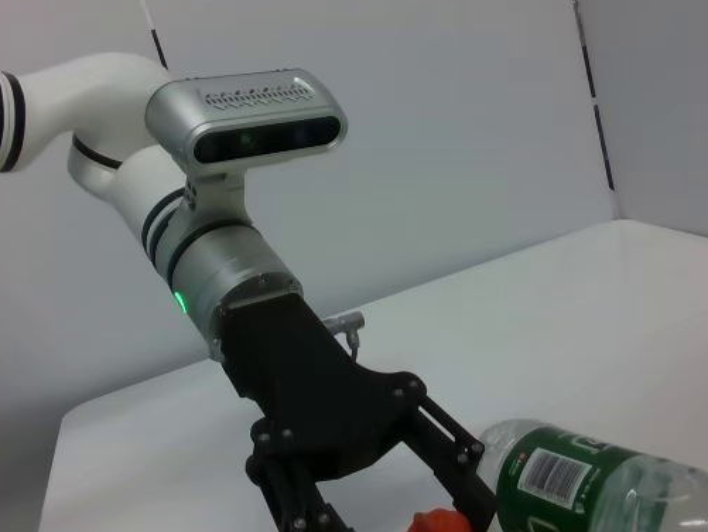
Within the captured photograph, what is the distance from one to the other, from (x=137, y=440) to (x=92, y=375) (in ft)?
0.56

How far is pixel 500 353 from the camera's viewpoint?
652mm

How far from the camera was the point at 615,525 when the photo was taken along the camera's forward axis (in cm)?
34.4

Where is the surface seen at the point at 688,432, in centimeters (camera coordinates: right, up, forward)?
(18.5, -9.2, 48.1)

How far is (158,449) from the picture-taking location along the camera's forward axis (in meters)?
0.65

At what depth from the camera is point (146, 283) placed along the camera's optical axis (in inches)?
32.34

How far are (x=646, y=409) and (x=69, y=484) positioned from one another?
0.41m

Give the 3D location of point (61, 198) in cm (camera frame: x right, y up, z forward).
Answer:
(-26.7, 6.1, 78.1)

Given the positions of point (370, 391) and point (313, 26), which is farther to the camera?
point (313, 26)

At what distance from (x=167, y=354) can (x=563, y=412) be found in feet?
1.42

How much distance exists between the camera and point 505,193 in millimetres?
878

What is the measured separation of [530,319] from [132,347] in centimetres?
38.0

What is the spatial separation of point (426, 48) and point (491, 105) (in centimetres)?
8.7

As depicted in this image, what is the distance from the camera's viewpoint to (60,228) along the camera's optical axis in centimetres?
78.8

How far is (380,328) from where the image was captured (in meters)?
0.77

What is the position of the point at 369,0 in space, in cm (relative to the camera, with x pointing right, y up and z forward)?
(1.5, 25.0, 81.0)

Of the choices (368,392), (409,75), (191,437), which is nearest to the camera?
(368,392)

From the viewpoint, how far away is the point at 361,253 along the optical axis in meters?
0.86

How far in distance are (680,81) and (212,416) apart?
1.586 feet

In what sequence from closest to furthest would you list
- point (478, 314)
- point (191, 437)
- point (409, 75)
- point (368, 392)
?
1. point (368, 392)
2. point (191, 437)
3. point (478, 314)
4. point (409, 75)

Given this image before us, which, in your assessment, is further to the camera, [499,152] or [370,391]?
[499,152]

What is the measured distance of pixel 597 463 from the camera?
366 mm

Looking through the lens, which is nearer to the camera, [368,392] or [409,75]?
[368,392]
